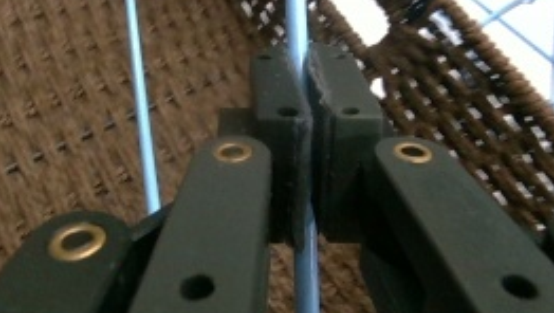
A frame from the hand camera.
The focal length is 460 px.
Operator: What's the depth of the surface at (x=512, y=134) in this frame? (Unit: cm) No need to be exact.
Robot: Its depth is about 20 centimetres.
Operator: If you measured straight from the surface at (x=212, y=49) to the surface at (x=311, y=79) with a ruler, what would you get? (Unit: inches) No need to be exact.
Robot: Roughly 7 inches.
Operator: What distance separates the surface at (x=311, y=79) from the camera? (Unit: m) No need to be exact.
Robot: 0.10 metres from the camera.
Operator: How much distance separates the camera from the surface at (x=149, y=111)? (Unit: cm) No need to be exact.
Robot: Approximately 24 centimetres.
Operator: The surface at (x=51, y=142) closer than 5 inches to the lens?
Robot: no
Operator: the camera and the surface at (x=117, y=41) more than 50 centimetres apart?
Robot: no
